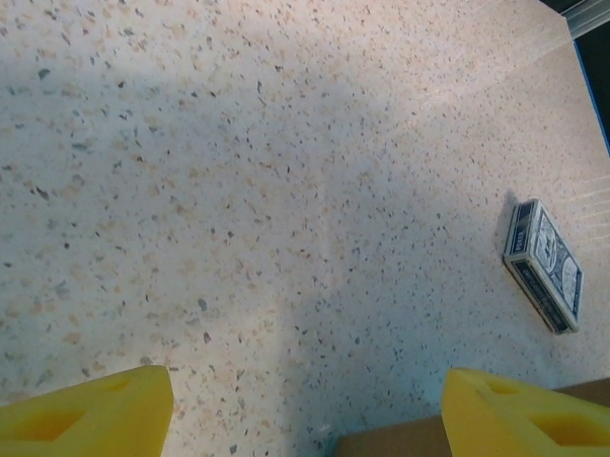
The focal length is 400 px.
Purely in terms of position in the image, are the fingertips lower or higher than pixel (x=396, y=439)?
higher
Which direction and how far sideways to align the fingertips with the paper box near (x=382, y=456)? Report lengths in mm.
27 to the right
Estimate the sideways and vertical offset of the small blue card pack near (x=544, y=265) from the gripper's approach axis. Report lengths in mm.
178 to the right, then 76 down
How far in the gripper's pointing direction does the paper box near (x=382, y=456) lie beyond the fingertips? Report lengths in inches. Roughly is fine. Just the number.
1
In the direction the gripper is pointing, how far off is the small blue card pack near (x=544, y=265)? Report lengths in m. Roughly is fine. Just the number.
0.19
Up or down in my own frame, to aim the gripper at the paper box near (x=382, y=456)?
down
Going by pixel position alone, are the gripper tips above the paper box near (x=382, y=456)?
yes
